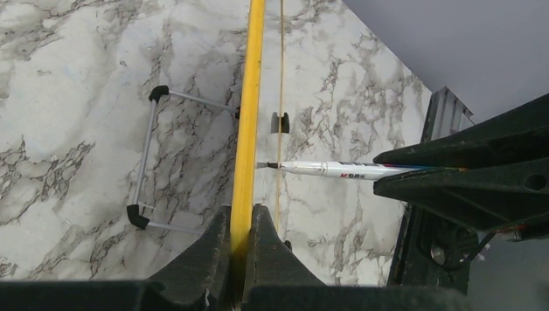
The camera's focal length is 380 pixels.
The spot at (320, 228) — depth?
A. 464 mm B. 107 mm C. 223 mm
A
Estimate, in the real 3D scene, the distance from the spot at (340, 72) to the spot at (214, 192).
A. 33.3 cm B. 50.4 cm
A
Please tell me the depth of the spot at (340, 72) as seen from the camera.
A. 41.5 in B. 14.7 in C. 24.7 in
C
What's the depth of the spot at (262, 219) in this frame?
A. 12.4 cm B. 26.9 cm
A
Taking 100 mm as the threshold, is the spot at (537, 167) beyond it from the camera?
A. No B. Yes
B
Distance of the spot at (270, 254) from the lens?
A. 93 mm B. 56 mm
A
